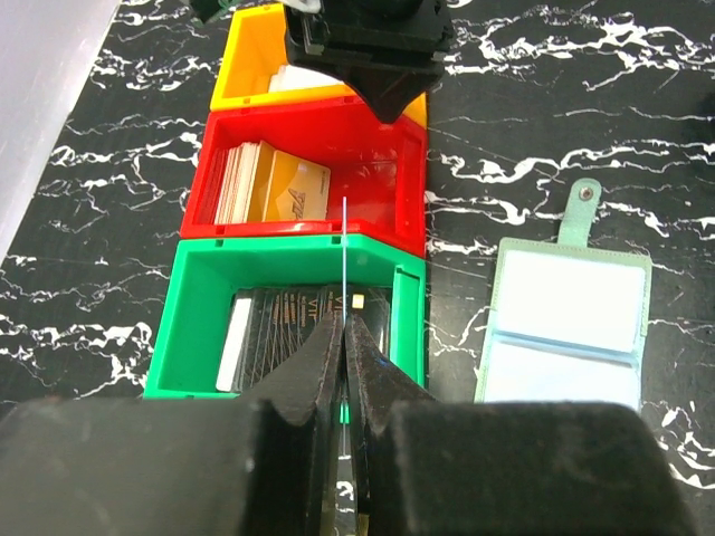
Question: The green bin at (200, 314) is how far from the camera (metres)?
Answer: It's 0.341 metres away.

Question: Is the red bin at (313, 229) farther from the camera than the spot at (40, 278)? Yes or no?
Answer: No

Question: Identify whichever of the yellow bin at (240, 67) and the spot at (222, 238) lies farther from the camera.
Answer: The yellow bin at (240, 67) is farther.

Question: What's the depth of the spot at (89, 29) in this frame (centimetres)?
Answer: Estimated at 57.6 centimetres.

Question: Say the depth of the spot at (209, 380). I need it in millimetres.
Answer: Maybe 349 millimetres.

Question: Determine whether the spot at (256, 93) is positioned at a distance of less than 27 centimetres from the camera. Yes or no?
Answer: No

